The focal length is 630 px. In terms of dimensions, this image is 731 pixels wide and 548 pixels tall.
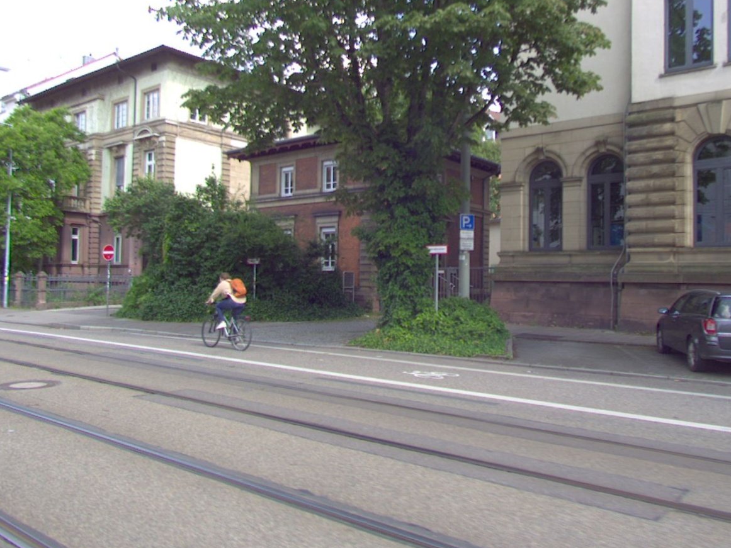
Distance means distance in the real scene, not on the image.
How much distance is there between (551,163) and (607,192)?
4751 mm

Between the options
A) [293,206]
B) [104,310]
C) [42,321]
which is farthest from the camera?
[104,310]

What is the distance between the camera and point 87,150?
38069mm

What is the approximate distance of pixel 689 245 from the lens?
1687 centimetres

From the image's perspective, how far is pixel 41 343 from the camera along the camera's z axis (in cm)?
1477

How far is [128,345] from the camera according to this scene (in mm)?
14725

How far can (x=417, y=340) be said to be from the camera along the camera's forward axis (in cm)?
1471

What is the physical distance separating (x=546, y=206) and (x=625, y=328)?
21.9 ft

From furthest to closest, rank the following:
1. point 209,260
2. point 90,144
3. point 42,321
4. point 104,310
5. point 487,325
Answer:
1. point 90,144
2. point 104,310
3. point 42,321
4. point 209,260
5. point 487,325

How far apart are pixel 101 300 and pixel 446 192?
70.3ft

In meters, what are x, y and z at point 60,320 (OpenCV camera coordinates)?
(-11.79, 1.74, 24.77)

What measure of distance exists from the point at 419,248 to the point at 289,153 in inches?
574

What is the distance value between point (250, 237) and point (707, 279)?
1423 centimetres

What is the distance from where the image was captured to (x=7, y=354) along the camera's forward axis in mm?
12171

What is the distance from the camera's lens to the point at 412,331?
15.0 metres

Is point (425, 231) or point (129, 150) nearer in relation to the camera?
point (425, 231)

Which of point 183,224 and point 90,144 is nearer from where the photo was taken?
point 183,224

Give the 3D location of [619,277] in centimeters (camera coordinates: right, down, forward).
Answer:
(752, 9, 1834)

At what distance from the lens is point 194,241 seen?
22.8 metres

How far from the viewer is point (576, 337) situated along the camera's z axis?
687 inches

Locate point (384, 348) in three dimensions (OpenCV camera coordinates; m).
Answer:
(0.46, 1.70, 14.81)

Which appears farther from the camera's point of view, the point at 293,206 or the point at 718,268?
the point at 293,206

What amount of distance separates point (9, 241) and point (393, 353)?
2438cm
